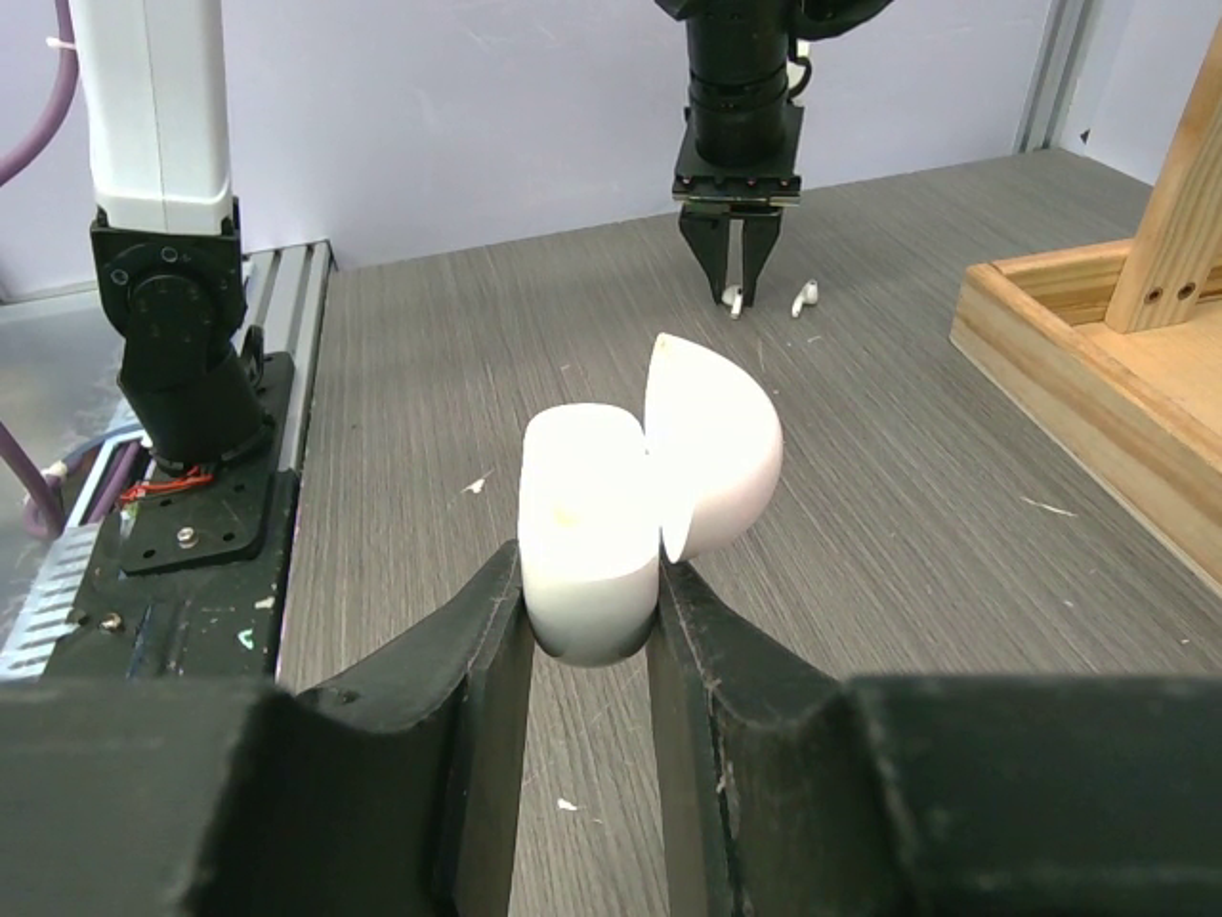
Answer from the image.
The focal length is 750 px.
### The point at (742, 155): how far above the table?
Its height is 11.0 centimetres.

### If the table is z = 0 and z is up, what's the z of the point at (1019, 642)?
It's 0.0 centimetres up.

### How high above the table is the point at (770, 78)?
Its height is 15.5 centimetres.

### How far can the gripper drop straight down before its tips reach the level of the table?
I'd estimate 15.9 centimetres.

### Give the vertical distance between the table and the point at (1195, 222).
It's 7.4 centimetres up.

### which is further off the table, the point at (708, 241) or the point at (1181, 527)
The point at (708, 241) is higher.

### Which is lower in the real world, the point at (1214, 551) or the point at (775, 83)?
The point at (1214, 551) is lower.

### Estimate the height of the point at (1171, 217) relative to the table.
Its height is 7.9 centimetres.

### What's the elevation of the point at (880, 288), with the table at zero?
Its height is 0.0 centimetres.

